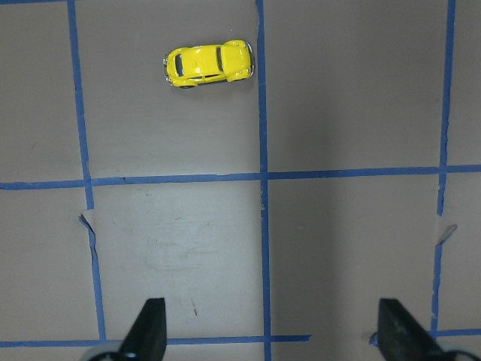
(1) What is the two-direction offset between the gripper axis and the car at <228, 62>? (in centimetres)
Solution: Left by 3.2 cm and up by 17.3 cm.
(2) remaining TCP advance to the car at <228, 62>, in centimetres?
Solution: 28.6 cm.
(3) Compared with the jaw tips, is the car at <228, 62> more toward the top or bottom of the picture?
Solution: Top.
